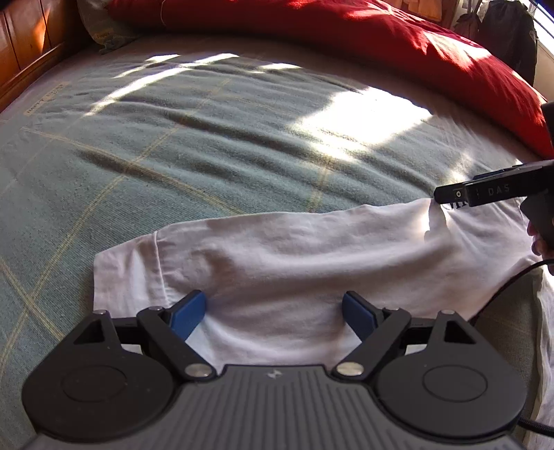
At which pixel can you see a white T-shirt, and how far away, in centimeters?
(311,256), 17.5 centimeters

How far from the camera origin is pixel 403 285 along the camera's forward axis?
16.8 centimetres

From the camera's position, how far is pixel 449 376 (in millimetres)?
48

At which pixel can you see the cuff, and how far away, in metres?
(121, 270), 0.148 metres

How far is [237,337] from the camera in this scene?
0.14m

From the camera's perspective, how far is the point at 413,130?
0.30 metres

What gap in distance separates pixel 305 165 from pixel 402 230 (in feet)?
0.34

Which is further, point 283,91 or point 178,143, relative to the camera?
point 283,91

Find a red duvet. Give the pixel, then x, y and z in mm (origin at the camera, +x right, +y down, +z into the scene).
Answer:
(398,45), at (236, -359, 352)

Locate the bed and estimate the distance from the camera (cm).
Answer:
(215,138), 23.5 cm

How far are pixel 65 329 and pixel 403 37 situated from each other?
633mm

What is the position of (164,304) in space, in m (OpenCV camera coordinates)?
(-0.066, 0.043, 0.142)

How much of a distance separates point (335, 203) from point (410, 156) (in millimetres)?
137

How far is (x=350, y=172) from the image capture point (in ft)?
0.75

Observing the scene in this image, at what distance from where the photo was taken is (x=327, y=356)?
13.8 cm

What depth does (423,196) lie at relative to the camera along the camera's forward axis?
227 mm

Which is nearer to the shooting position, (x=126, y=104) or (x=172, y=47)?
(x=126, y=104)

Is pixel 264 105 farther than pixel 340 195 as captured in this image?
Yes

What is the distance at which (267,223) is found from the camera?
18.6 cm

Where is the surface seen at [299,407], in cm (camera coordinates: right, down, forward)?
(0.5, 3.8, 4.7)

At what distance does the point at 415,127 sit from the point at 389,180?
0.486 ft
